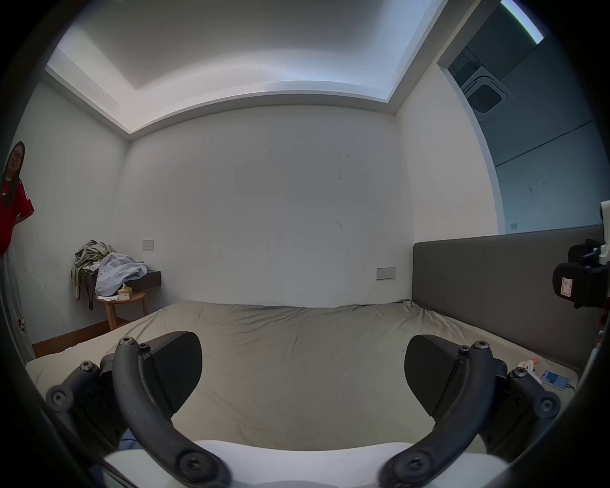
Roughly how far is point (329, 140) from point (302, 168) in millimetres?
369

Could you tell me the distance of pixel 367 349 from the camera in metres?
0.686

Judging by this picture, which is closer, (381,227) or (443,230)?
(443,230)

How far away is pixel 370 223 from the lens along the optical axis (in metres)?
1.375

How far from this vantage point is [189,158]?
1.369 m

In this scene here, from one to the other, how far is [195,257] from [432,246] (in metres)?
1.832

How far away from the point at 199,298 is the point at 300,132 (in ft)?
5.500

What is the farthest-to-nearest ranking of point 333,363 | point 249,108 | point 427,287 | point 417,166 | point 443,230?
point 249,108
point 417,166
point 427,287
point 443,230
point 333,363

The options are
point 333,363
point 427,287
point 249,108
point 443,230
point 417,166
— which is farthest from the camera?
point 249,108

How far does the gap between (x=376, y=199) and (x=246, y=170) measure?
1099mm

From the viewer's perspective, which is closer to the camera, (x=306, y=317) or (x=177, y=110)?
(x=306, y=317)

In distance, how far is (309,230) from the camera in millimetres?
1362

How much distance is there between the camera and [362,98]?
1283 millimetres

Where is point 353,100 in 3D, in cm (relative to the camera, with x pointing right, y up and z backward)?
(46.2, 138.0, -133.2)

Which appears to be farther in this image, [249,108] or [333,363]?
[249,108]

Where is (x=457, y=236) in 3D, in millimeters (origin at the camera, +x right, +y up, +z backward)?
(961, 54, -885)

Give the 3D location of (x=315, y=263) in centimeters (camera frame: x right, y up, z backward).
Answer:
(7.9, -14.1, -135.2)

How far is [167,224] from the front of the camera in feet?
4.383

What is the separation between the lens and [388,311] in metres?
1.158

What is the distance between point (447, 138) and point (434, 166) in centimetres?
25.0

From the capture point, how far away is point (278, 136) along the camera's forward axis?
54.91 inches

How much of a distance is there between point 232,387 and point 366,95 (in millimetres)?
2278

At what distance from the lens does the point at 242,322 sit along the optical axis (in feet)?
3.244
